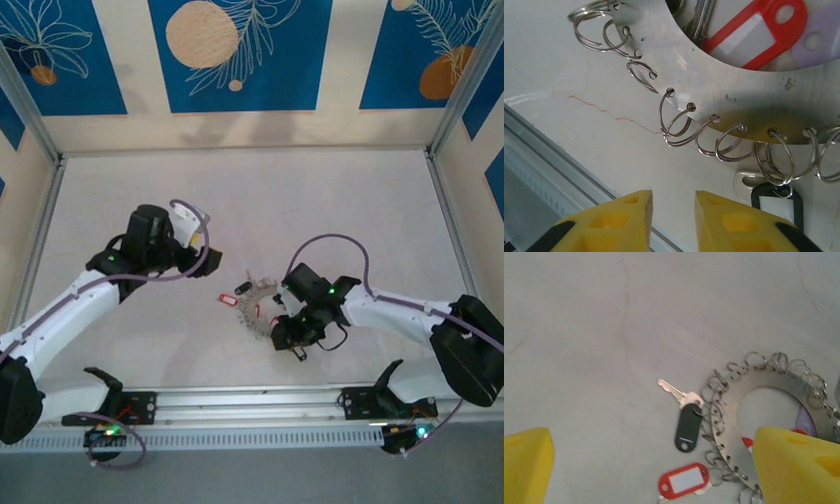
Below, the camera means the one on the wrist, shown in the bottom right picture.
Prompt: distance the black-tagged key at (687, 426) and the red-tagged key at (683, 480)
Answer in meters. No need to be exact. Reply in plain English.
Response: The black-tagged key at (687, 426) and the red-tagged key at (683, 480) sit about 0.05 meters from each other.

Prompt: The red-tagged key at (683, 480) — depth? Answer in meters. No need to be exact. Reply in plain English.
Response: Measured from the camera, the red-tagged key at (683, 480) is 0.25 meters away.

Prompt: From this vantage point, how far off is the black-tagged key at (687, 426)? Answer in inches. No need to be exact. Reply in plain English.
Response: Looking through the camera, the black-tagged key at (687, 426) is about 11 inches away.

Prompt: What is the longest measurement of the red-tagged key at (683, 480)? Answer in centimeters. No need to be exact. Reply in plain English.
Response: Measured along its longest side, the red-tagged key at (683, 480) is about 5 centimeters.

